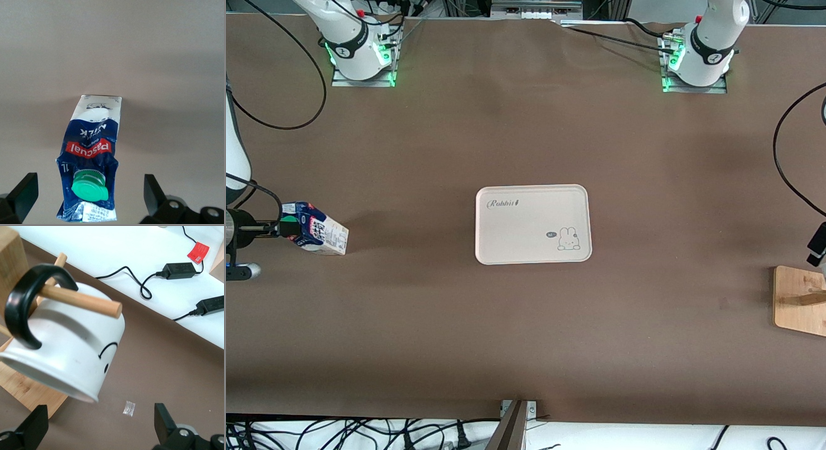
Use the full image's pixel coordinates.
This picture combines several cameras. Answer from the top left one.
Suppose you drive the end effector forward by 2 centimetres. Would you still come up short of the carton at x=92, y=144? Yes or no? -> Yes.
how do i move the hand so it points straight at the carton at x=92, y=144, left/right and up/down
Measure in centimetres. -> 0.2 centimetres left and 2.1 centimetres up.
